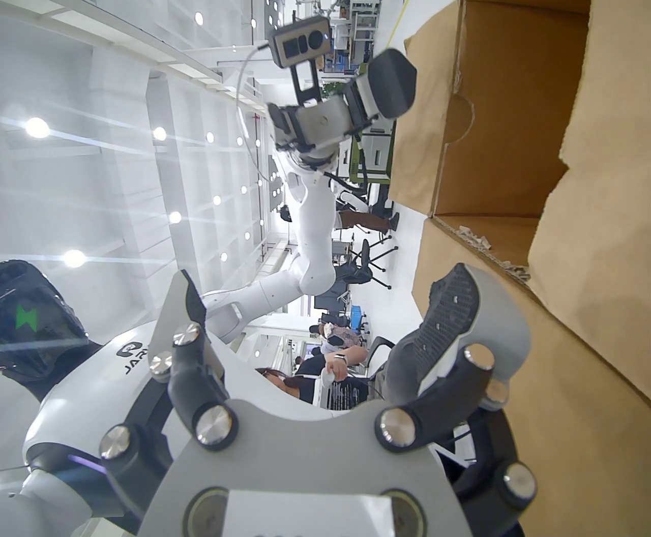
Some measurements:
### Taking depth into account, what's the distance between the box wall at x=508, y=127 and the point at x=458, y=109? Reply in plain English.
Roughly 6.4 cm in a straight line.

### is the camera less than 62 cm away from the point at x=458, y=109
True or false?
true

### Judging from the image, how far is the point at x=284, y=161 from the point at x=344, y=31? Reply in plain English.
It comes to 595.2 cm.

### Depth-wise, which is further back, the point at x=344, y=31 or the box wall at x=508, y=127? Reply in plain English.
The point at x=344, y=31 lies farther out.

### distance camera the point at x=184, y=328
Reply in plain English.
It's roughly 8.5 cm from the lens.

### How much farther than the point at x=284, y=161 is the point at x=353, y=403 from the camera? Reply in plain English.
64.9 cm, approximately.

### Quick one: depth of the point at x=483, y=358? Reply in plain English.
I'd estimate 6.5 cm.

